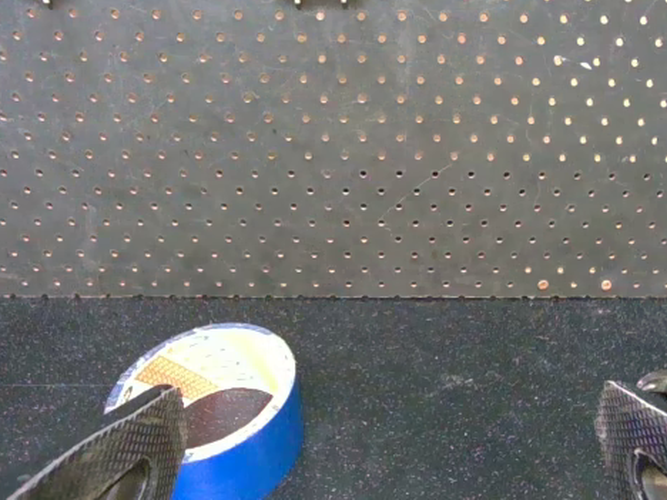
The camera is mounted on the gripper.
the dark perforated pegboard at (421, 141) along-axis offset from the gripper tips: 9.9 inches
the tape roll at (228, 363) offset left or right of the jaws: 4.0 inches to the left
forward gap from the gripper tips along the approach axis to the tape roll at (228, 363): 5.5 inches
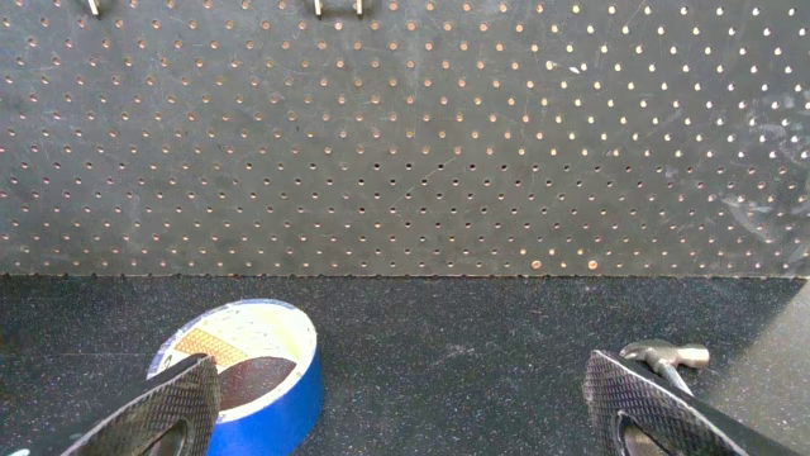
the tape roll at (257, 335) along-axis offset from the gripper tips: 5.5 inches
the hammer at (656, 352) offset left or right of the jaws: 6.5 inches to the right
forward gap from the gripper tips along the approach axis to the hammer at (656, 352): 5.2 inches
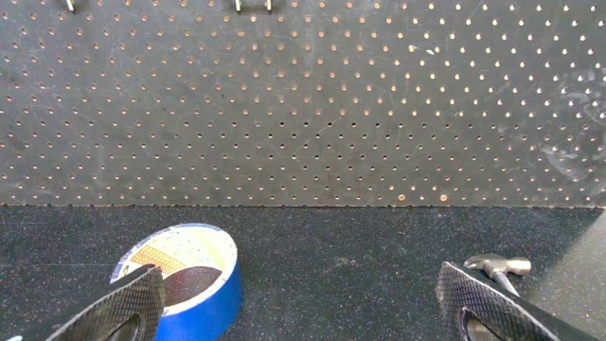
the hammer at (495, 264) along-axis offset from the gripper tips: 5.2 inches
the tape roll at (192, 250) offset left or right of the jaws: 4.0 inches to the left
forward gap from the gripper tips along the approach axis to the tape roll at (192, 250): 5.5 inches
